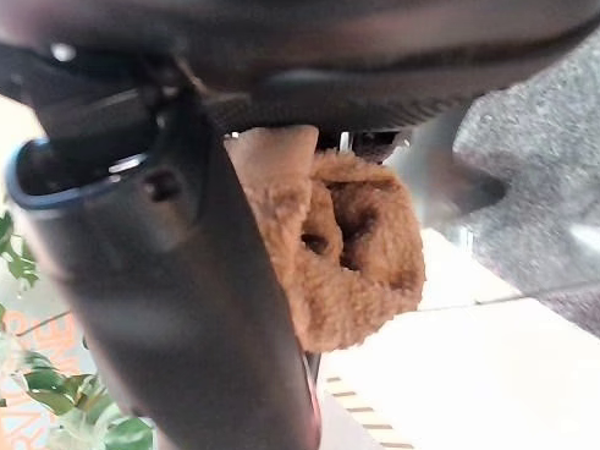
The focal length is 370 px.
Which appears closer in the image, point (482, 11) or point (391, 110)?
point (482, 11)

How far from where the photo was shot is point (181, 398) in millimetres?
79

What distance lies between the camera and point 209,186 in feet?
0.212

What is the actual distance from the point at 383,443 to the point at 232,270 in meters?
1.086

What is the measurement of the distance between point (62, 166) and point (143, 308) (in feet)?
0.092

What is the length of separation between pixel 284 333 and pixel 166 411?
31mm

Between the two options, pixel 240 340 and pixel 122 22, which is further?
pixel 240 340

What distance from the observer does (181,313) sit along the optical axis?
6.9cm

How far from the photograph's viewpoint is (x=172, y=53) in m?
0.055

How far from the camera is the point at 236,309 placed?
0.244 ft

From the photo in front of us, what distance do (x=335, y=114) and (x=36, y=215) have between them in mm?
56

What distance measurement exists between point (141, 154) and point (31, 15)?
2.2 cm

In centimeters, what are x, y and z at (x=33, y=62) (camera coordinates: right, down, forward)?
(-3.8, -2.3, 5.1)

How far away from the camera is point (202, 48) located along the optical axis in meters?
0.054

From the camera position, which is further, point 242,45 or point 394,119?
point 394,119

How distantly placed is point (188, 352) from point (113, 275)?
0.076 feet

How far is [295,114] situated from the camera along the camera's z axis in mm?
74

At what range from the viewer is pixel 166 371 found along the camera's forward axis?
75 mm

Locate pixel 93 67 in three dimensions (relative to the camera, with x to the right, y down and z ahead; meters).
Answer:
(-0.031, -0.023, 0.054)

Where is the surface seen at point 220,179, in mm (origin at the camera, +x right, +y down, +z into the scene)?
(-15, -8, 67)

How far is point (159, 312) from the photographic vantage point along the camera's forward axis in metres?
0.068
